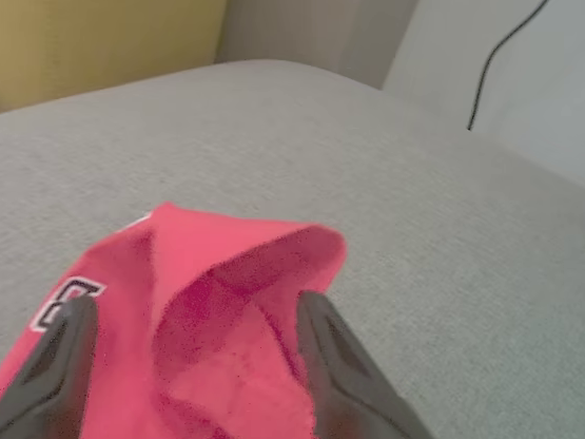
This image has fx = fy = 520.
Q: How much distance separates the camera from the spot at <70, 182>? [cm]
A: About 27.8 centimetres.
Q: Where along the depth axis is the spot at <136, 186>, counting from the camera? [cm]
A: About 29.3 centimetres.
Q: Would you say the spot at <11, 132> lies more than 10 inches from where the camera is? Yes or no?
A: Yes.
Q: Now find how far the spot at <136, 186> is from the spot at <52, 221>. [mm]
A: About 61 millimetres.
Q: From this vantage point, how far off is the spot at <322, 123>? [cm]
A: About 47.2 centimetres.
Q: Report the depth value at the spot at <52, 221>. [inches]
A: About 9.6 inches.
